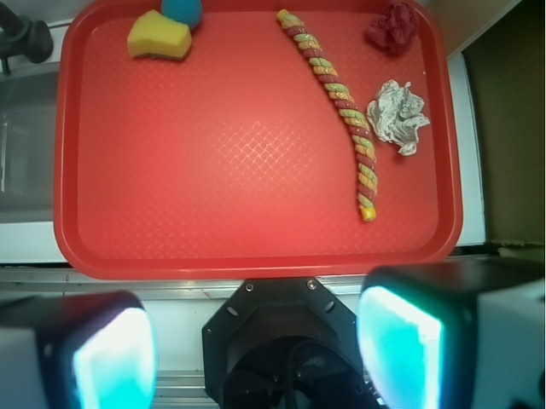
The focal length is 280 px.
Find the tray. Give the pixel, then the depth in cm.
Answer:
(257, 247), 28.1 cm

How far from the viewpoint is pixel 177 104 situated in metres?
0.285

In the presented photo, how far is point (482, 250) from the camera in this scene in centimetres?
30.5

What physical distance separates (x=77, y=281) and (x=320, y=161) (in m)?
0.287

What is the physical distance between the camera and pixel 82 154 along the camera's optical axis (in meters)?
0.283

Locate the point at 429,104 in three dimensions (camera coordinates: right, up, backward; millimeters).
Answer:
(181, 111, -289)

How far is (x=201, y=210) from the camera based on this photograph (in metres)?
0.282

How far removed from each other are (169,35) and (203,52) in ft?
0.121

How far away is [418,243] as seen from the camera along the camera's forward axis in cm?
28.5

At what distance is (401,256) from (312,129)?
0.518 feet

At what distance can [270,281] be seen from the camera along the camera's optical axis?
0.871ft

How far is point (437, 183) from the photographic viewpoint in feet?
0.939

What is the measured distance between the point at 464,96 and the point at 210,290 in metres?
0.359

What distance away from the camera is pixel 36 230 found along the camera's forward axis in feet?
0.971

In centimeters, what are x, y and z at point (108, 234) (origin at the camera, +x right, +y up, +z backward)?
(-15.2, -2.6, -28.0)
